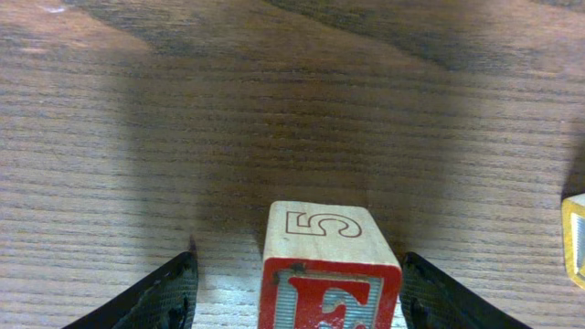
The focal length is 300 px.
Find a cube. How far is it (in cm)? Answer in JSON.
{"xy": [332, 272], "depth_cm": 6.3}
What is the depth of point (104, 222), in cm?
9.3
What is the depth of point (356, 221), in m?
0.08
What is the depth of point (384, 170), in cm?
8.9
